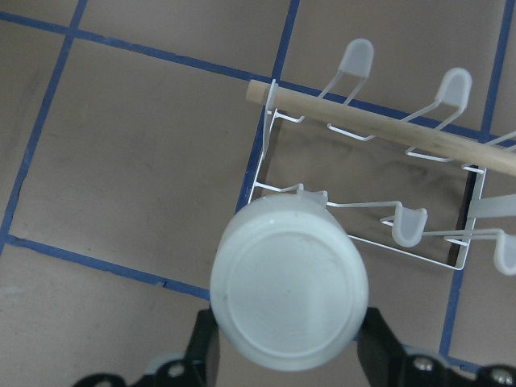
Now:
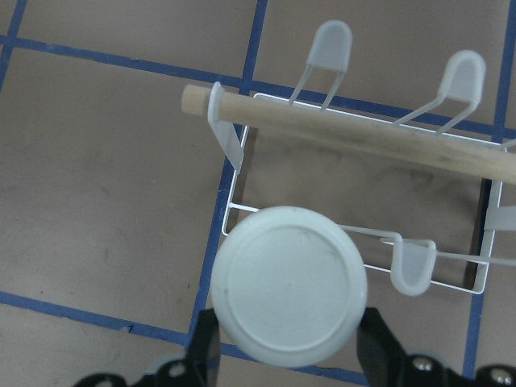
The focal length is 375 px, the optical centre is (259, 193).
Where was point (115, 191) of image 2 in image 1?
[157, 167]
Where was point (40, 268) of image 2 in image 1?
[89, 229]
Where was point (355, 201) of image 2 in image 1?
[360, 187]
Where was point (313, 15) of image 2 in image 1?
[334, 28]
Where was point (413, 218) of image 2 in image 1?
[408, 205]
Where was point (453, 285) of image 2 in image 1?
[438, 262]
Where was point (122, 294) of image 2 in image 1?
[159, 254]
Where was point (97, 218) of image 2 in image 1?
[140, 189]
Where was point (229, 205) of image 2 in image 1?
[254, 184]
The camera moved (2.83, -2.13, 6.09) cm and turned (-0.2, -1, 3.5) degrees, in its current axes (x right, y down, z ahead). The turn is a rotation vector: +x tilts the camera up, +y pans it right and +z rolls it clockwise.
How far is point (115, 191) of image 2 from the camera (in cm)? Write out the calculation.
Match in image 1: (157, 167)
Lens distortion: small
Without the rotation = (157, 167) rotated by (0.2, 1, -3.5) degrees = (163, 172)
Shift in x = 163 - 115 = 48 px
Pixels from centre = 163 - 259 = -96 px
Depth = (focal length × move right - pixels from centre × move ahead) / shift = (375 × 2.83 - (-96) × 6.09) / 48 = (1061.25 - (-584.64)) / 48 = 1645.89 / 48 = 34.3 cm
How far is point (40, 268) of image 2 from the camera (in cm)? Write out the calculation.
Match in image 1: (89, 229)
Lens distortion: small
Without the rotation = (89, 229) rotated by (0.2, 1, -3.5) degrees = (99, 237)
Shift in x = 99 - 40 = 59 px
Pixels from centre = 99 - 259 = -160 px
Depth = (focal length × move right - pixels from centre × move ahead) / shift = (375 × 2.83 - (-160) × 6.09) / 59 = (1061.25 - (-974.4)) / 59 = 2035.65 / 59 = 34.5 cm
